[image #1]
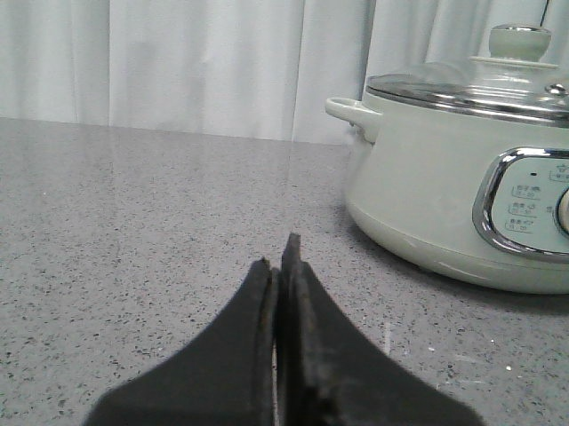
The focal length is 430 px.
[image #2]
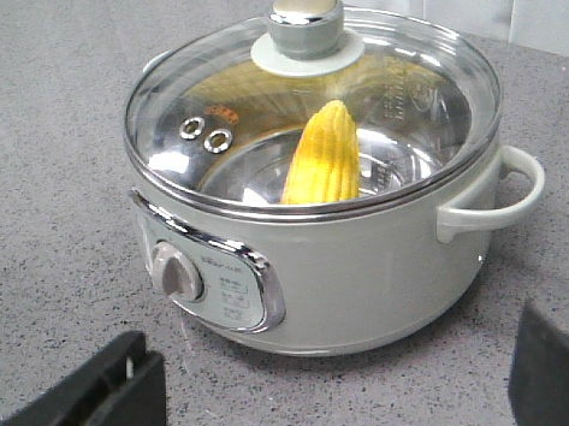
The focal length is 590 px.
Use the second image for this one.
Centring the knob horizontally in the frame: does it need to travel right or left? Right.
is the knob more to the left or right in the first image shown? Right.
